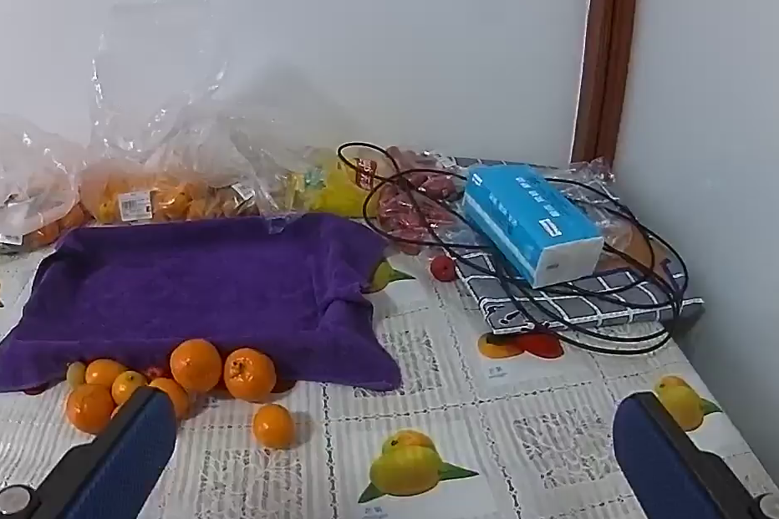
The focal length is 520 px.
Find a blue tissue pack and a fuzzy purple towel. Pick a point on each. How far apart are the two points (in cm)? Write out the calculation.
Blue tissue pack: pixel (541, 233), depth: about 49.8 cm
Fuzzy purple towel: pixel (271, 286), depth: about 52.6 cm
Offset in the image plane: about 27.9 cm
Depth offset = 52.6 - 49.8 = 2.8 cm
Distance = sqrt(offset in the image plane^2 + depth offset^2) = sqrt(27.9^2 + 2.8^2) = 28.0 cm
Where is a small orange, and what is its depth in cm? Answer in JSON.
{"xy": [197, 365], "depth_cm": 37.6}
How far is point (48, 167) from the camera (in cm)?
49.7
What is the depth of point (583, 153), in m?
0.760
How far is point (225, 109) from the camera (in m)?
0.668
